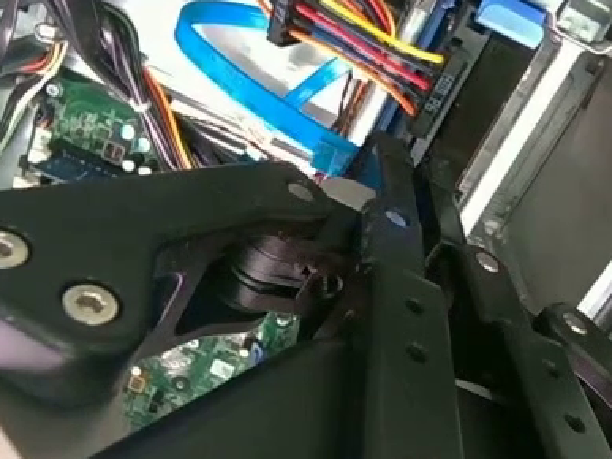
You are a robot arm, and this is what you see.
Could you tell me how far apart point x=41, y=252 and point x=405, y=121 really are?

approx 11.8 centimeters

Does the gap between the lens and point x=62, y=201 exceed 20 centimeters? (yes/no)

No.

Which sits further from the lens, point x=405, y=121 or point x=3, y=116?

Point x=3, y=116 sits farther back.

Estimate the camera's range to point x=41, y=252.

Looks like 7.4 centimeters.

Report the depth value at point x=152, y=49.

Approximately 33.1 centimeters.

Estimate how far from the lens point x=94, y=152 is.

Roughly 34.1 centimeters from the viewpoint.

